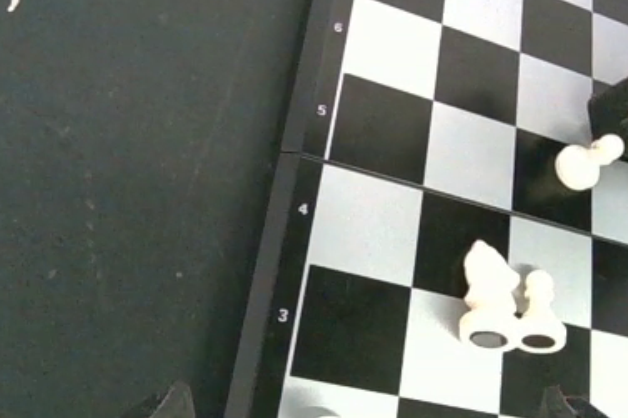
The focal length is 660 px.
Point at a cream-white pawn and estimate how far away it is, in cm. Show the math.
Position in the image: (580, 162)
Opposite edges: (556, 173), (622, 155)
Apparent size = sqrt((622 - 556)**2 + (173 - 155)**2) = 68 px
Actual size ~ 2.2 cm
Depth = focal length * actual size / apparent size = 660 * 2.2 / 68 = 21.4 cm
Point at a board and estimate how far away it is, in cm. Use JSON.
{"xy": [472, 17], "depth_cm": 23.6}
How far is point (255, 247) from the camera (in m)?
0.198
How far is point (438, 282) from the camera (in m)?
0.197
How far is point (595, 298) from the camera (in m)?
0.214
